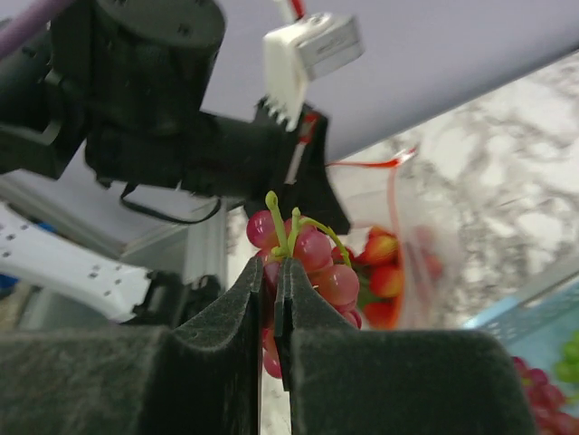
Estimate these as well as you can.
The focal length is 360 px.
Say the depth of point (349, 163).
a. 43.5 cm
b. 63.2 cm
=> b. 63.2 cm
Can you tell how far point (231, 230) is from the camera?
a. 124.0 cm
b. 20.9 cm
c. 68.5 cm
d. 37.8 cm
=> c. 68.5 cm
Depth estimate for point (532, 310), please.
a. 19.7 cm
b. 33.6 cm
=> b. 33.6 cm
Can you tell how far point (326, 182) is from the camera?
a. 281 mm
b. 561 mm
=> a. 281 mm
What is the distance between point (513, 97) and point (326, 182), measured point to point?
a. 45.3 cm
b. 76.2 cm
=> a. 45.3 cm
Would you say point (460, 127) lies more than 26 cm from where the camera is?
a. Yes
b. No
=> a. Yes
